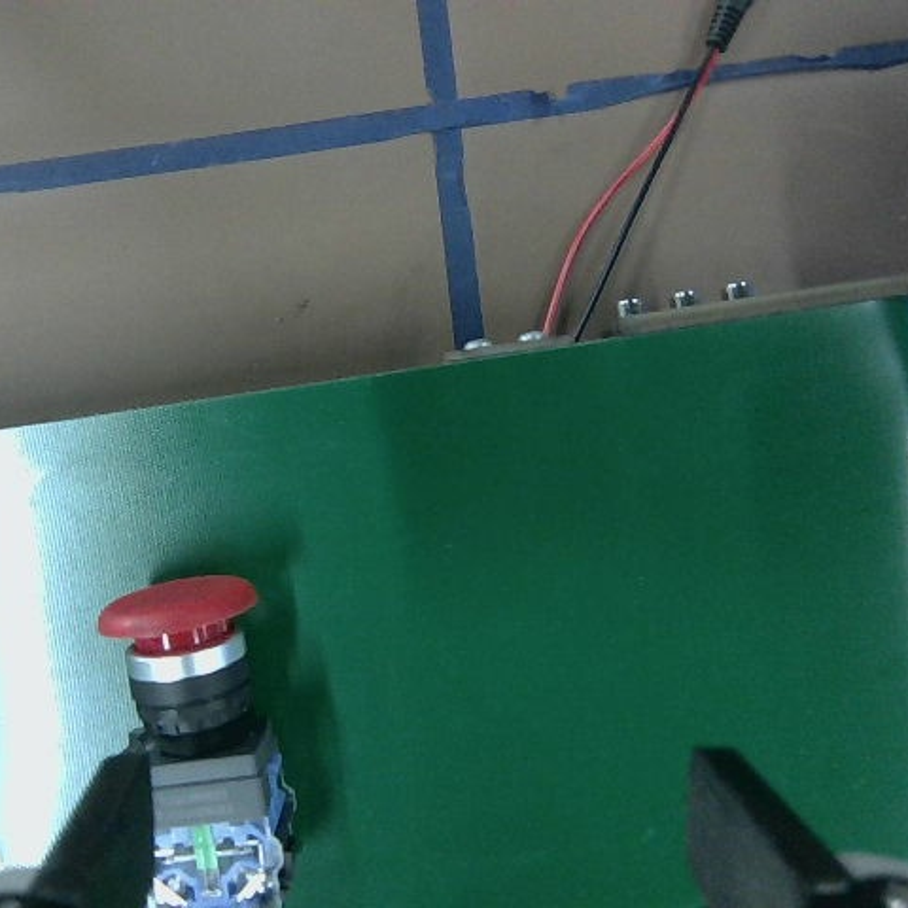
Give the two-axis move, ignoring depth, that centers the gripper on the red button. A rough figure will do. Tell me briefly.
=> Correction is 5 cm to the left and 1 cm up.
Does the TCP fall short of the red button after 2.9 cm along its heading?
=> yes
